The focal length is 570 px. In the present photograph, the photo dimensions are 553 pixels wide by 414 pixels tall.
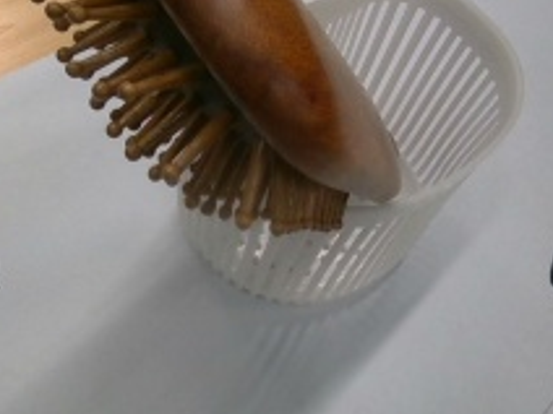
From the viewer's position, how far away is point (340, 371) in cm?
24.3

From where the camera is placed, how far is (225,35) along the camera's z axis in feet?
0.264

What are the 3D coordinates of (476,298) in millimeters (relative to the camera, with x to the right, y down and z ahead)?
(96, 44, 279)

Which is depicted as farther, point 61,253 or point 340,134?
point 61,253

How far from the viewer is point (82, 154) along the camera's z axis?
0.277 meters

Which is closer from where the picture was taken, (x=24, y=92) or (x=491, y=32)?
(x=491, y=32)

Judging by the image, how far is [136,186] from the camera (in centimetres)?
27.4

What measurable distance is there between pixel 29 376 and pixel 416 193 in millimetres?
161

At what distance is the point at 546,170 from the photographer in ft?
1.108

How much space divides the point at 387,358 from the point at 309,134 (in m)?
0.190

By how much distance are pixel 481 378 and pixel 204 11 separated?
228 millimetres

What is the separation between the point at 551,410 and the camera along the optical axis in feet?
0.835

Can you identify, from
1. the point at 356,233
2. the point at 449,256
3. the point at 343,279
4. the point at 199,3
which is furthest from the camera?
the point at 449,256

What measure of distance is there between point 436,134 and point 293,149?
195mm

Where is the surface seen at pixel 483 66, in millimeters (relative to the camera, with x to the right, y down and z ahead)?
(86, -59, 245)

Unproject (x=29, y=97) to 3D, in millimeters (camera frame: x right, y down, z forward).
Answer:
(-130, -58, 290)

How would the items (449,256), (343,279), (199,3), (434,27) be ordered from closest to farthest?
(199,3)
(343,279)
(434,27)
(449,256)

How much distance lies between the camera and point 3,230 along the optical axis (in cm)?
24.6

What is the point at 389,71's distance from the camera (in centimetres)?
27.6

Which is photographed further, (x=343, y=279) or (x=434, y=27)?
(x=434, y=27)

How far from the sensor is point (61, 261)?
9.59 inches

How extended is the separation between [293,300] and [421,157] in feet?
0.309

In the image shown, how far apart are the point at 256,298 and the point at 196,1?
18.7 cm
